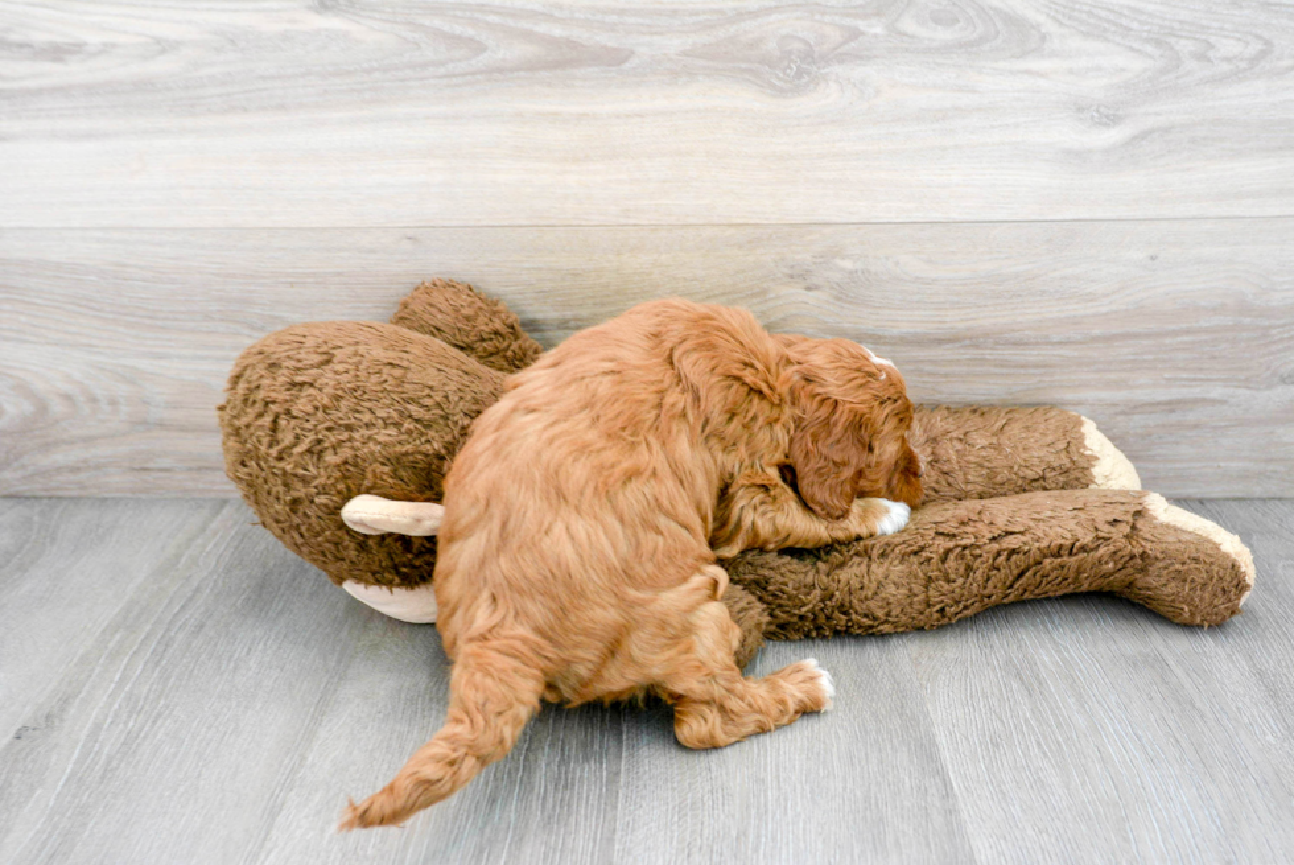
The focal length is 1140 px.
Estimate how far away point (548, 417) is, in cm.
62.6
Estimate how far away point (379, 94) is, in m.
0.761
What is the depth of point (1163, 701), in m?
0.687
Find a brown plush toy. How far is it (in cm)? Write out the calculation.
Position in the image: (948, 565)
Edges: (219, 415), (1249, 565)
Size in pixels = sqrt((1249 - 219)^2 + (565 - 415)^2) = 1041 px
Actual size ≈ 66.0 cm
Depth = focal length * actual size / size in pixels = 1140 * 66.0 / 1041 = 72.3 cm
